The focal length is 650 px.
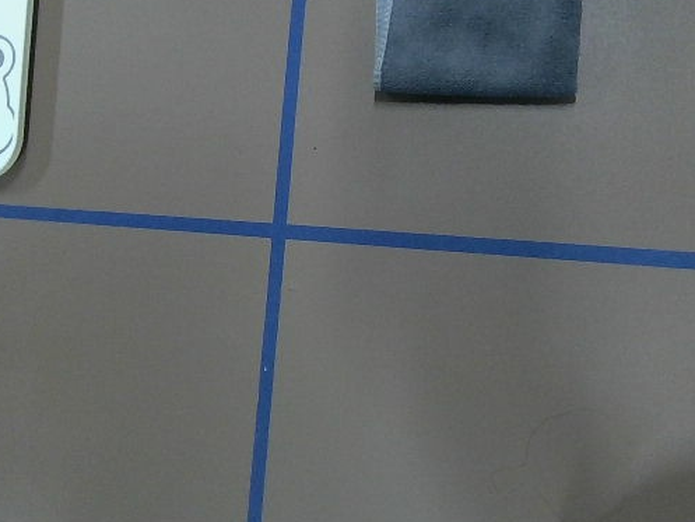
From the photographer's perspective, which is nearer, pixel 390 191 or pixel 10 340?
pixel 390 191

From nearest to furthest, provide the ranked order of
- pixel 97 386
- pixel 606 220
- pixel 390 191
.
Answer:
pixel 606 220 < pixel 390 191 < pixel 97 386

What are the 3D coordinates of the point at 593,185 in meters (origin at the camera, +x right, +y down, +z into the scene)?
(0.148, -0.046, 0.381)

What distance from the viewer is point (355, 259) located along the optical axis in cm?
42.4

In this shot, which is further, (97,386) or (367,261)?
(97,386)

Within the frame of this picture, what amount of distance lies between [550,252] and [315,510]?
0.228 metres

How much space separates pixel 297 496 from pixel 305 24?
1.035 ft

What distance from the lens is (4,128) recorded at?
0.493 meters

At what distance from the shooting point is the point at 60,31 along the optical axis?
48.6cm

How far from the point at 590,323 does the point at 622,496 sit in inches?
4.06

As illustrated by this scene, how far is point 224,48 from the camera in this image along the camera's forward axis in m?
0.449

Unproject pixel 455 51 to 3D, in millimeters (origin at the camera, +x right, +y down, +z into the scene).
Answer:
(67, -130, 394)

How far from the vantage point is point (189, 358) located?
18.04 inches

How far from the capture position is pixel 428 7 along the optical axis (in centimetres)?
39.8

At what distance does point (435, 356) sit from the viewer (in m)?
0.409

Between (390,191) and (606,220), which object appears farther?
(390,191)

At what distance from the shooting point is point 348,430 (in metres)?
0.426

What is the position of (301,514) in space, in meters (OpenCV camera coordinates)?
(-0.030, 0.168, 0.436)

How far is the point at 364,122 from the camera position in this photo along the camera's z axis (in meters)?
0.421

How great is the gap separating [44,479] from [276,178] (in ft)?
0.932

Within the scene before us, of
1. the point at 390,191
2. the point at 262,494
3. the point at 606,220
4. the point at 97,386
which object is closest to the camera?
the point at 606,220

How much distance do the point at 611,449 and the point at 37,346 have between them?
40.7 cm

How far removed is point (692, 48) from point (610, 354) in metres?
0.187
